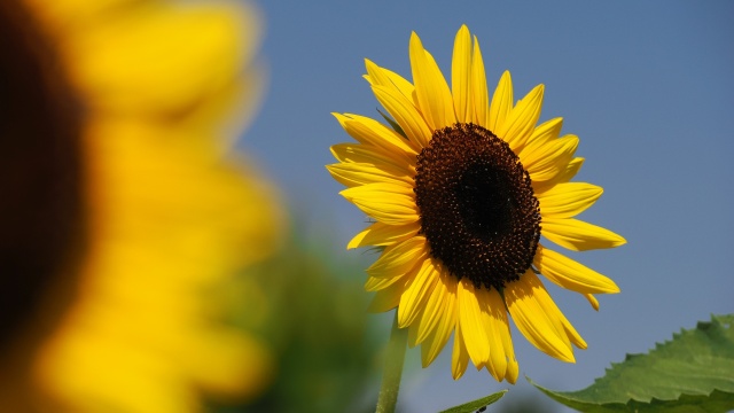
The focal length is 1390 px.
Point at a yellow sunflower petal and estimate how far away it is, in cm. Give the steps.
Position in the image: (430, 87)
Edges: (412, 33), (444, 126)
Apparent span = sqrt((444 - 412)^2 + (126 - 33)^2) = 98 px
Real span ≈ 4.5 cm
Distance = focal length * real span / apparent span = 1390 * 4.5 / 98 = 63.8 cm
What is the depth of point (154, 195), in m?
0.322
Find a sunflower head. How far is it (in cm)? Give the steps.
Position in the image: (468, 212)
Edges: (413, 33), (516, 378)
Apparent span = sqrt((516 - 413)^2 + (378 - 33)^2) = 360 px
Real span ≈ 16.6 cm
Distance = focal length * real span / apparent span = 1390 * 16.6 / 360 = 64.1 cm
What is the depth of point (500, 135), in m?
0.678
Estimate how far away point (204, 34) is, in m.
0.318
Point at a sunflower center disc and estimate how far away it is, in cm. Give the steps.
Position in the image: (477, 205)
Edges: (449, 127), (504, 286)
Apparent span = sqrt((504 - 449)^2 + (286 - 127)^2) = 168 px
Real span ≈ 7.9 cm
Distance = focal length * real span / apparent span = 1390 * 7.9 / 168 = 65.4 cm
